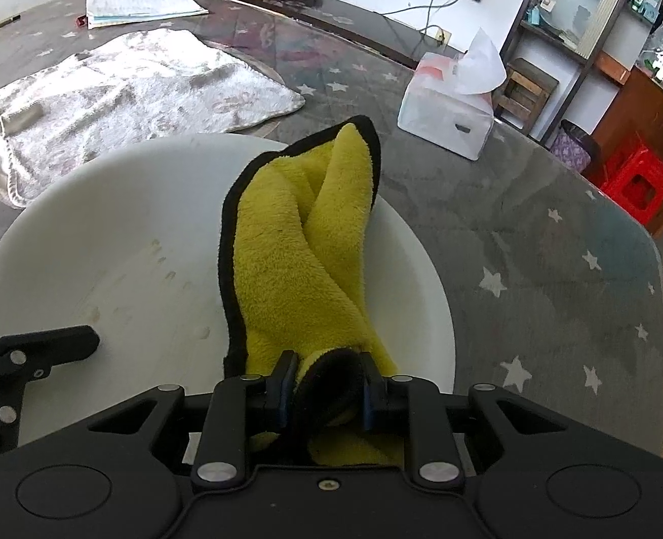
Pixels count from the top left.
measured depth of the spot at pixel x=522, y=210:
0.321 m
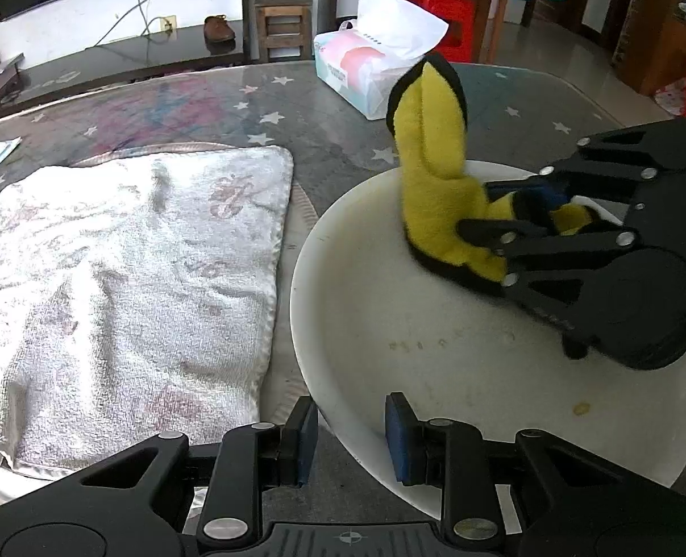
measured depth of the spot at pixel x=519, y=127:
0.404 m
